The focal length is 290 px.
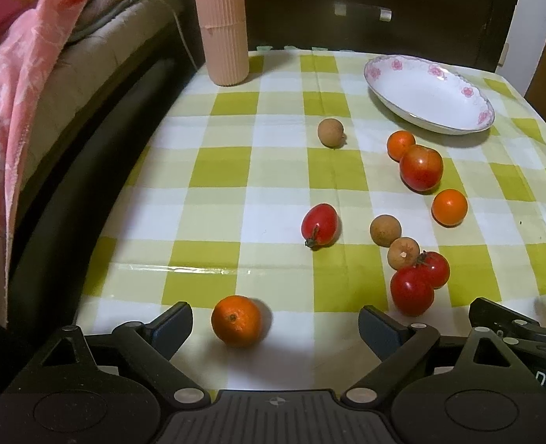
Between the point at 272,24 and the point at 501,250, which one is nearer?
the point at 501,250

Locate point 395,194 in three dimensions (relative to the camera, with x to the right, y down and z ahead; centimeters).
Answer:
(11.3, -2.6, 25.6)

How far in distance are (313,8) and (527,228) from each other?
429 mm

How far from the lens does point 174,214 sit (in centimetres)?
24.6

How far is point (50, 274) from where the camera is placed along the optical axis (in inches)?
7.05

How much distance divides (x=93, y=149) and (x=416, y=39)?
1.637 feet

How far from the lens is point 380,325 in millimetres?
111

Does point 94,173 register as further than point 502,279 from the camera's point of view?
Yes

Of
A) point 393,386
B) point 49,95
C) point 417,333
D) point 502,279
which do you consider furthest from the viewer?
point 502,279

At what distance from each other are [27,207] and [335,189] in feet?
0.859

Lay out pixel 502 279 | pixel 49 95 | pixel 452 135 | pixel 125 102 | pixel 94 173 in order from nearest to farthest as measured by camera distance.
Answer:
pixel 49 95
pixel 502 279
pixel 94 173
pixel 125 102
pixel 452 135

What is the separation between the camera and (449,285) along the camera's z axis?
0.201 metres

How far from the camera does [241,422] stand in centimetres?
5.0

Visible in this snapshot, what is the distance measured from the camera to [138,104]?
0.303 metres

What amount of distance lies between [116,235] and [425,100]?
400mm

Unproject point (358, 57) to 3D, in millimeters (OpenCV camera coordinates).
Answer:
(137, -269, 409)

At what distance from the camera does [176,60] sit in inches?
15.04

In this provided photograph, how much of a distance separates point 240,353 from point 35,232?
179mm

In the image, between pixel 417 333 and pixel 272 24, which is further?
pixel 272 24

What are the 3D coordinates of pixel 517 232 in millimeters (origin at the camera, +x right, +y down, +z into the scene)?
(251, 6, 224)

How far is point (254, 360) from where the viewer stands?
177mm

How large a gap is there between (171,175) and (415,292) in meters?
0.237

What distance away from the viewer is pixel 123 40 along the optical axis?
0.829ft
